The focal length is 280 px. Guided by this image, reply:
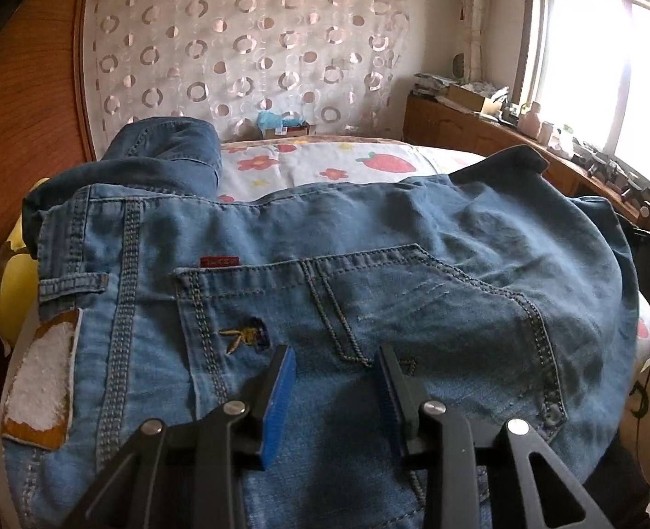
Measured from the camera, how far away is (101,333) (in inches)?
3.83

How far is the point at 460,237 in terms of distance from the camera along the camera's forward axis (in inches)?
6.86

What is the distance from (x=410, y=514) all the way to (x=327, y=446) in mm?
42

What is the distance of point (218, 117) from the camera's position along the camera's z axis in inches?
64.35

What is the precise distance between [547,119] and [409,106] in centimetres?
110.4

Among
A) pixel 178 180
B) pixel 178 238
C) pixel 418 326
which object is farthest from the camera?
pixel 178 180

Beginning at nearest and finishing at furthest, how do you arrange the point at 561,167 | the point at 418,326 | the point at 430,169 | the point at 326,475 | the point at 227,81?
the point at 326,475 < the point at 418,326 < the point at 430,169 < the point at 561,167 < the point at 227,81

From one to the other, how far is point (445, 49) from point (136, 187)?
2522mm

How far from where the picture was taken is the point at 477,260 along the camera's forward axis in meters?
0.157

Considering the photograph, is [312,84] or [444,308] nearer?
[444,308]

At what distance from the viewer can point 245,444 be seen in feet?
0.203

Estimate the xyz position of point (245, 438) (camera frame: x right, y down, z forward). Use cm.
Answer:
(-2.2, 4.7, 6.5)

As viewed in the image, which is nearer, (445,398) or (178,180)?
(445,398)

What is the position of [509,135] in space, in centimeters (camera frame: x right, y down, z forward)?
(97.7, -71.5, 116.8)

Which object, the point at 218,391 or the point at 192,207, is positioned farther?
the point at 192,207

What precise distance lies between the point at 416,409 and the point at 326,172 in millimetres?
298

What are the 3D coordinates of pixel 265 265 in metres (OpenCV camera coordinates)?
(-0.030, 0.001, 0.141)

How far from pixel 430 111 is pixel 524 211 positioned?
1.921 metres

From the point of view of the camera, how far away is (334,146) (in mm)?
406

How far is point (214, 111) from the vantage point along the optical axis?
1.597 meters

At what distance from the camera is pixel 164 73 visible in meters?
1.289

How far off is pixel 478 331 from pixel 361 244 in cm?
8.1

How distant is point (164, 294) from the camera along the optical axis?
122 millimetres
